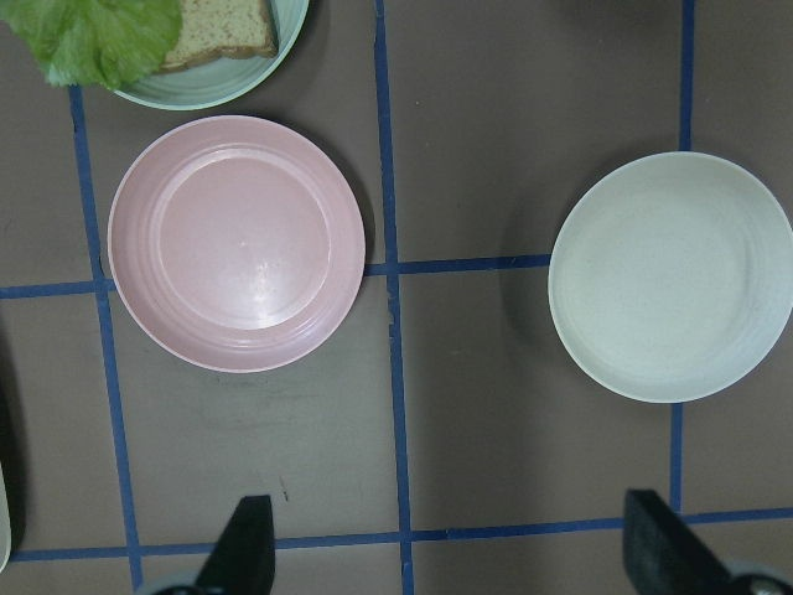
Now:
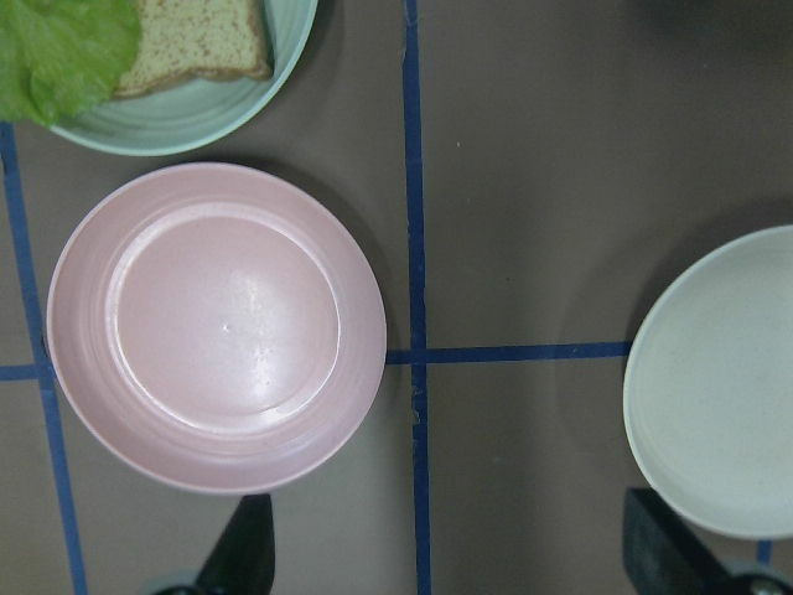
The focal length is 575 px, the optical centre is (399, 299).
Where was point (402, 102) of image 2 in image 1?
[373, 71]
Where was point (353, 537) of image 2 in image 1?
[343, 419]
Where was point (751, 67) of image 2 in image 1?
[632, 40]
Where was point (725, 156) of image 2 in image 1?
[618, 107]
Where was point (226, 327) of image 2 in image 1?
[242, 247]
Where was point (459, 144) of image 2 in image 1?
[417, 101]
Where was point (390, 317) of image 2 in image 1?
[369, 237]
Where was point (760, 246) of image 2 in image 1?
[647, 172]
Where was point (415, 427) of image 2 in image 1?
[391, 326]
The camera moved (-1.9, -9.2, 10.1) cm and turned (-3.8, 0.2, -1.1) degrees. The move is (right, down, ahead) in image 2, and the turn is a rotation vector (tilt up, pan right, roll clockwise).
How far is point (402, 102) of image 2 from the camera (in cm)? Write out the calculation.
In image 1: (373, 71)
Lens distortion: small
Without the rotation = (373, 71) rotated by (3.8, -0.2, 1.1) degrees = (375, 25)
Shift in y = 25 - 102 = -77 px
Pixels from centre = 25 - 299 = -274 px
Depth = (focal length × move down - pixels from centre × move ahead) / shift = (575 × (-9.2) - (-274) × 10.1) / (-77) = (-5290 - (-2767.4)) / (-77) = -2522.6 / (-77) = 32.8 cm
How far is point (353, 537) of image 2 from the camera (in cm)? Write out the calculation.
In image 1: (343, 419)
Lens distortion: small
Without the rotation = (343, 419) rotated by (3.8, -0.2, 1.1) degrees = (340, 379)
Shift in y = 379 - 537 = -158 px
Pixels from centre = 379 - 299 = 80 px
Depth = (focal length × move down - pixels from centre × move ahead) / shift = (575 × (-9.2) - 80 × 10.1) / (-158) = (-5290 - 808) / (-158) = -6098 / (-158) = 38.6 cm
